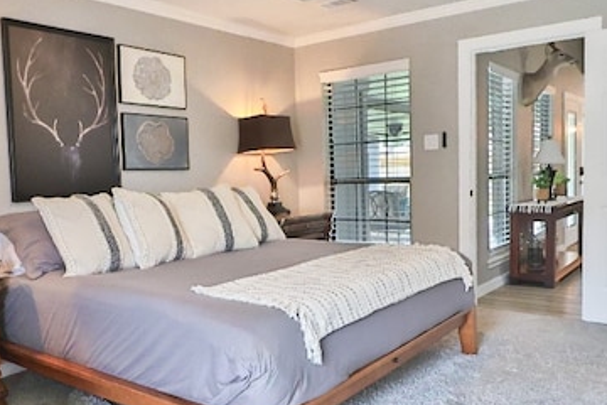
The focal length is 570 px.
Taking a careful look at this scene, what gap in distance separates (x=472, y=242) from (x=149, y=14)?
3056 millimetres

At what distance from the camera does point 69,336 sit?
2484 mm

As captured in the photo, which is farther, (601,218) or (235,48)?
(235,48)

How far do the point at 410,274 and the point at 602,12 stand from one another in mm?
2469

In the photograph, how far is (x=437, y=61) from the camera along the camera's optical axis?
466cm

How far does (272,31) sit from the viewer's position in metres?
5.04

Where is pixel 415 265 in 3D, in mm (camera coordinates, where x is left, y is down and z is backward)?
(-550, 315, -2873)

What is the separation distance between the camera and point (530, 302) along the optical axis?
4777mm

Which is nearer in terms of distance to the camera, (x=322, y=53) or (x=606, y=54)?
(x=606, y=54)

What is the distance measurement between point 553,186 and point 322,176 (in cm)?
245

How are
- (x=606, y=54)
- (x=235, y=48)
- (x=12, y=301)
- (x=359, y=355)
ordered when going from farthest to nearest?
(x=235, y=48), (x=606, y=54), (x=12, y=301), (x=359, y=355)

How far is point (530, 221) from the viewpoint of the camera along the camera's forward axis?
5.52 meters

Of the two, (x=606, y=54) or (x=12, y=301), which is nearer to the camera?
(x=12, y=301)

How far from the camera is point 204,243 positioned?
3.36 m

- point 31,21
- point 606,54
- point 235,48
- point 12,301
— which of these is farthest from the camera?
point 235,48

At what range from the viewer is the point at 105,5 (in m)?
3.73

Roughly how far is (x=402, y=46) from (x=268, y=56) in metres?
1.16

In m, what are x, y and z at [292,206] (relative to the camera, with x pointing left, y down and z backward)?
(0.11, 0.04, -5.42)

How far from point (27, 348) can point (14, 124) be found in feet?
4.35

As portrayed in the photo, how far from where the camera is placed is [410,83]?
481 centimetres

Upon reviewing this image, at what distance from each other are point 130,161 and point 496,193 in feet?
11.5

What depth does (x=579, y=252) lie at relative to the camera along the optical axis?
6.61 meters

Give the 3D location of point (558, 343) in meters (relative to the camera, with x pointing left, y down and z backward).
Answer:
(-1.56, 0.87, -3.62)
